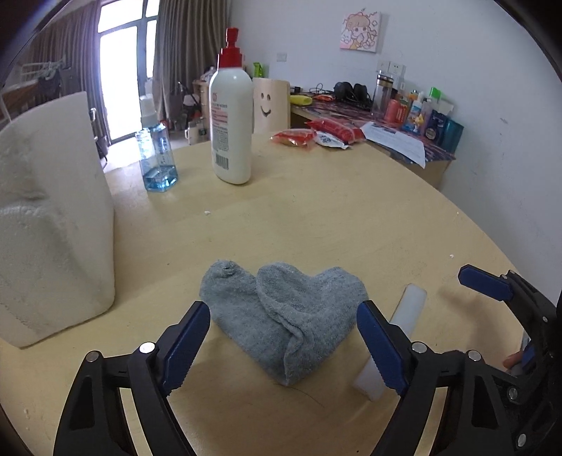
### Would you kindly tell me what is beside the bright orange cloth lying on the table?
The cloth on the table is actually greyish blue rather than orange, and a pale, slim object lies beside it.

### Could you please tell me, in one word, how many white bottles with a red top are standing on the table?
One

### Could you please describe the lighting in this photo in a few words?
Bright indoor light with daylight

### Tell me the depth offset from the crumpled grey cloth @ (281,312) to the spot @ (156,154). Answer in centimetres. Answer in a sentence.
Depth difference is 9 cm.

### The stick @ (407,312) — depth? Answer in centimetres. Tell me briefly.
Approximately 15 cm.

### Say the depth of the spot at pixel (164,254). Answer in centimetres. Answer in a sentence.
It's roughly 18 cm from the lens.

